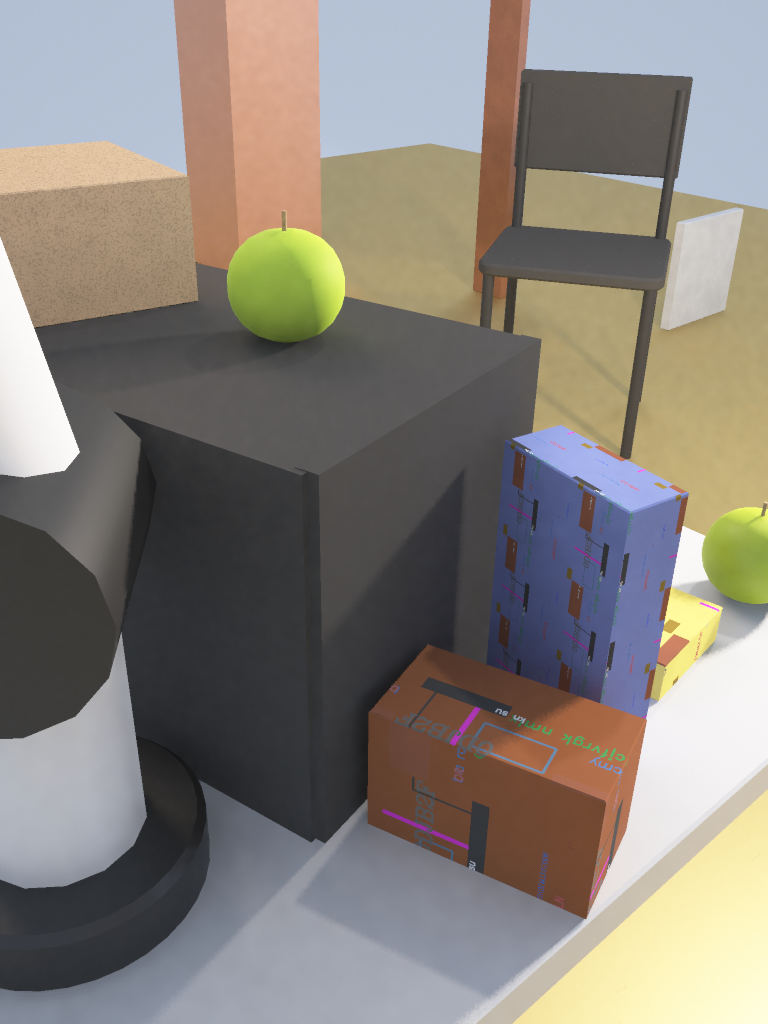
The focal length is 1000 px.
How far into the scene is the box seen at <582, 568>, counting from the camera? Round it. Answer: 50 cm
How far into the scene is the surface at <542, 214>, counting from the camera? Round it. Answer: 487 cm
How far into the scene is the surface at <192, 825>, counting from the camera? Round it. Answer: 47 cm
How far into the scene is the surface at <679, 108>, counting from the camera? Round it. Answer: 244 cm
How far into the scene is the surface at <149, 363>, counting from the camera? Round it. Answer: 51 cm
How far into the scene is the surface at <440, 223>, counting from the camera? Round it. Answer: 467 cm
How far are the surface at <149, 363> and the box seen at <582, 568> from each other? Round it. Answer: 24 cm
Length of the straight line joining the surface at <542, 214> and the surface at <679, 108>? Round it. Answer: 247 cm
